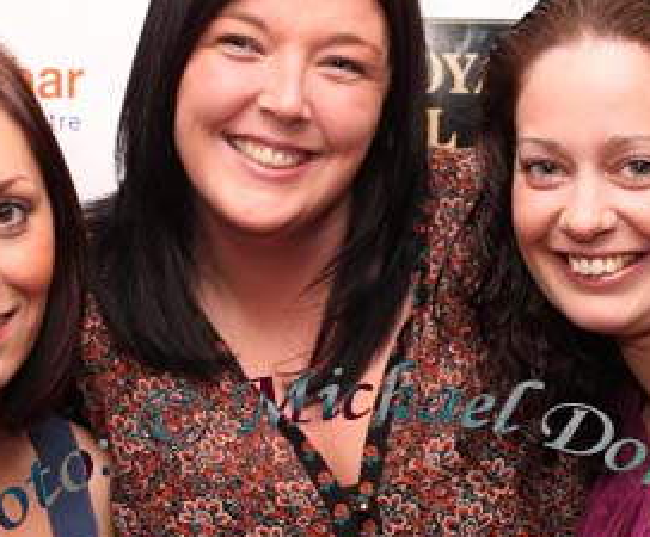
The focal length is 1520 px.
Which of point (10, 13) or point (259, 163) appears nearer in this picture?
point (259, 163)

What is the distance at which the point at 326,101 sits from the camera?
1387 millimetres

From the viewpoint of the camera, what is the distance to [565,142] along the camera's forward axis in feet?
4.13

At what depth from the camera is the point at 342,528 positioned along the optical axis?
4.36 feet

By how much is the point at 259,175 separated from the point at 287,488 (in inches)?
11.3

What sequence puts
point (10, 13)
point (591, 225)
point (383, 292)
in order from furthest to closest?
point (10, 13)
point (383, 292)
point (591, 225)

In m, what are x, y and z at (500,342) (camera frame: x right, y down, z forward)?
(0.16, 0.07, 1.40)

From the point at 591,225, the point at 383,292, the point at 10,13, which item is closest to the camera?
the point at 591,225

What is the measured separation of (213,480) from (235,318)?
0.19m

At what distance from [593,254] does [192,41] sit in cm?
43

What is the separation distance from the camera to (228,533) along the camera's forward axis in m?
1.34

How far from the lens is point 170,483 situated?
136cm

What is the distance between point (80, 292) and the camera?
1.33 m

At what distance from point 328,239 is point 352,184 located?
0.19 feet

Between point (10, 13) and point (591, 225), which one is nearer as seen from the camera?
point (591, 225)

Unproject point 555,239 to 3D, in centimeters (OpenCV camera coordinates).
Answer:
(19, -2, 127)

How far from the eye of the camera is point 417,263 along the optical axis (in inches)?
58.4

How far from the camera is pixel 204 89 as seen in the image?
1394mm

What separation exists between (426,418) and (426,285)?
148 mm

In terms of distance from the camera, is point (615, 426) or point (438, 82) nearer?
point (615, 426)

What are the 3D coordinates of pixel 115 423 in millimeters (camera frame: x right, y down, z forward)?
(-195, 144, 1403)

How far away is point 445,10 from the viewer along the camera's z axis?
2.12 meters

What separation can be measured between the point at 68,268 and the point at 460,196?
42 centimetres
